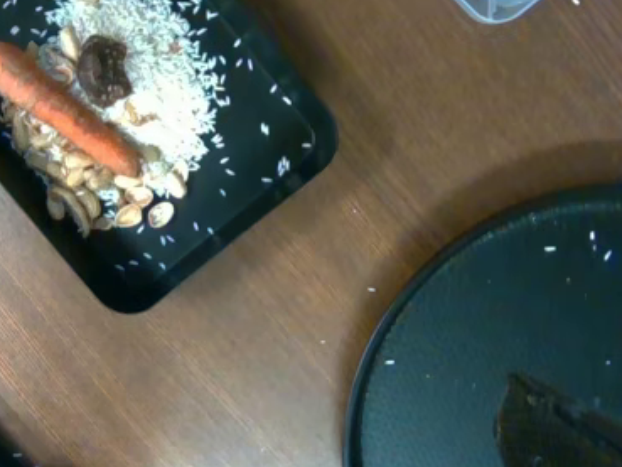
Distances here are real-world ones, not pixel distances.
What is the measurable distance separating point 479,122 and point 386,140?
0.209ft

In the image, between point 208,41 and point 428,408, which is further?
point 428,408

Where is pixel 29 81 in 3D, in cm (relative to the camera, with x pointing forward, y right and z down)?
(31.8, -17.5, -9.5)

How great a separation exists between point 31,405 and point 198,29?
293 mm

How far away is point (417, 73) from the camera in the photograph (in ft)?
1.24

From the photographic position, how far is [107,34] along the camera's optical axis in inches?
13.46

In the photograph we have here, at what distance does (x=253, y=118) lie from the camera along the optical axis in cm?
36.6

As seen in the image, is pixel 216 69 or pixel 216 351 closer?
pixel 216 69

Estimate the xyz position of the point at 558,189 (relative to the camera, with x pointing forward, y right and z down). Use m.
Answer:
(0.397, 0.167, -0.030)

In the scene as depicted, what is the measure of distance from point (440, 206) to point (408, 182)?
0.03 metres

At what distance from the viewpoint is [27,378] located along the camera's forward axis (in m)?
0.38

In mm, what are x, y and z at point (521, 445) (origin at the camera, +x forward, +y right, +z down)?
(95, 34, 34)

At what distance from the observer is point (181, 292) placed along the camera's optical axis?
382 millimetres

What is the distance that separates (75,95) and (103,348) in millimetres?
178

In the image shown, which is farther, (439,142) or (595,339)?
(595,339)

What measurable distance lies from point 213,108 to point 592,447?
32.2 centimetres

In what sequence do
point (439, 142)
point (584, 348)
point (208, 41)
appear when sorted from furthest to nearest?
point (584, 348)
point (439, 142)
point (208, 41)

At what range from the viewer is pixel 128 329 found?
380 millimetres

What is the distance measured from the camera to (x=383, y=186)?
0.39m

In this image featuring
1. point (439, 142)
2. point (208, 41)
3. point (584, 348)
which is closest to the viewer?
point (208, 41)

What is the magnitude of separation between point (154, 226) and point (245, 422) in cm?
15.7

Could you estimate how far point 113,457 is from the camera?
1.289 ft

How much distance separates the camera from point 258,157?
1.216 feet
